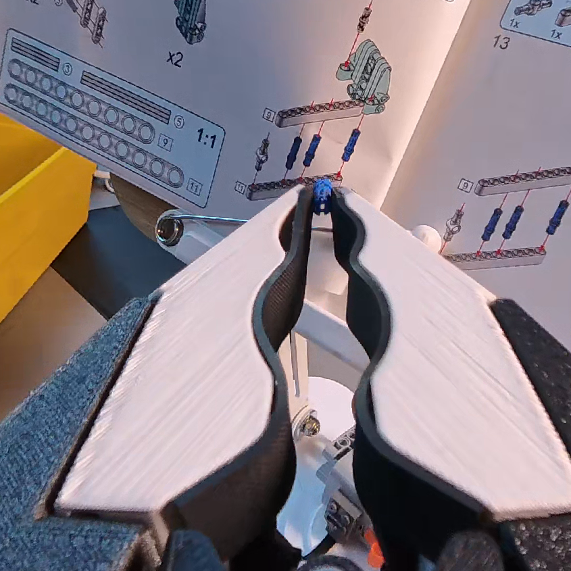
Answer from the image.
For this image, determine the depth of the point at (186, 271).
0.105 meters
How much distance separates the camera from the point at (126, 384)?
0.083 meters
In three-dimensional space, how far apart are the point at (256, 347) and the point at (126, 384)?
0.020 meters
How far apart are the point at (246, 181) and the point at (424, 288) in real space, point to point?
0.094 meters
How far away does the point at (167, 557) sit from the point where this was shot?
0.062 meters
If you measured straight from the point at (384, 286) to the point at (167, 557) with a ruler, what would you get?
0.057 meters
What is the range offset of the point at (246, 181) behind the point at (256, 347)?
0.089 meters
From this vantage point, how far off is the point at (384, 286)?
0.099 meters
